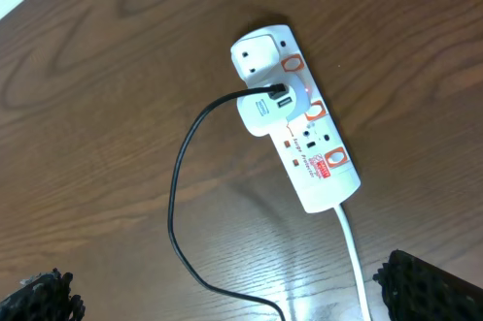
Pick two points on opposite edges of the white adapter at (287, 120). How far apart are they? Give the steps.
Real size ≈ 20.5 cm
Edges: (247, 34), (328, 208)
Size in pixels = √((328 - 247)² + (208 - 34)²) = 192 px
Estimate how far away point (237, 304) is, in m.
0.413
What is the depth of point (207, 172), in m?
0.398
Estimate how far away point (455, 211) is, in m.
0.328
